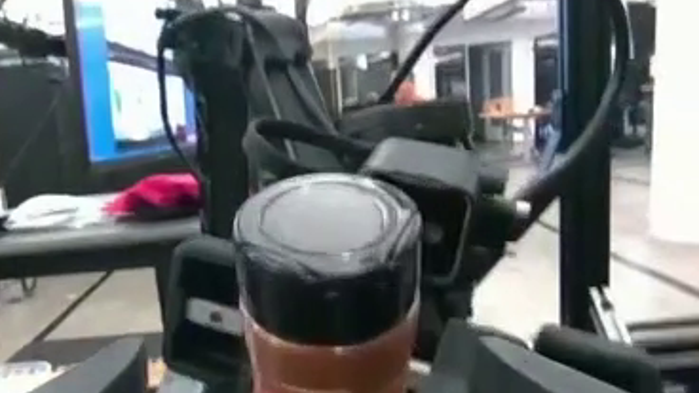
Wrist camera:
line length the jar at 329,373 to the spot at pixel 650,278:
3.72 m
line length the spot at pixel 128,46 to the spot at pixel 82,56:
0.17 m
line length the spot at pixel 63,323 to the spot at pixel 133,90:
2.76 m
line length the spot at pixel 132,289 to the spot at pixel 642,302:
2.97 m
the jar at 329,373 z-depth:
0.14 m
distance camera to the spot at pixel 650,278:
3.48 m
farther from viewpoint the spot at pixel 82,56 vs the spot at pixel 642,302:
The spot at pixel 642,302
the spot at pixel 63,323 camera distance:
3.34 m
